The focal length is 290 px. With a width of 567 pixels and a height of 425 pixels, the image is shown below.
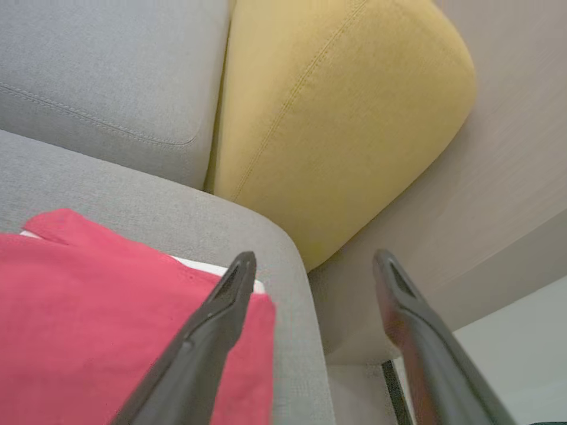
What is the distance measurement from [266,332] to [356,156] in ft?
1.017

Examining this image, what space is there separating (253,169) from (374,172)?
0.200 meters

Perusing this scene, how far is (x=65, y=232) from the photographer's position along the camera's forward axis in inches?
8.40

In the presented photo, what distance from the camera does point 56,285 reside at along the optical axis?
179mm

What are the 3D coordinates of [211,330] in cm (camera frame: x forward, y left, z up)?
(7.4, 1.8, -3.0)

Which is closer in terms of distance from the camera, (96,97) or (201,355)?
(201,355)

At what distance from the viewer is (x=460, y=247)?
0.429 m

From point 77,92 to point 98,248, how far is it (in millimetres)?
324

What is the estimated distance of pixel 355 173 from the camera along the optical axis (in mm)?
481

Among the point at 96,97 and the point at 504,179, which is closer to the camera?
the point at 504,179

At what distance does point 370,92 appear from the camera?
39.2cm

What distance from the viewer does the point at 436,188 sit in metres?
0.490

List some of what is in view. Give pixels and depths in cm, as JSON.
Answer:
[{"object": "garment", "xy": [61, 319], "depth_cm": 16.8}, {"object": "wall", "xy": [551, 118], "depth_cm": 36.3}]

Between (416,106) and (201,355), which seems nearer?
(201,355)

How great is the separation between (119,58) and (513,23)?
65.0cm

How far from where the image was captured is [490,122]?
43.6cm

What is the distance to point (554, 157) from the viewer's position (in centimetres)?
34.8

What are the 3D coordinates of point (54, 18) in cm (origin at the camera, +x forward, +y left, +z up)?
(49.3, 36.1, 30.7)
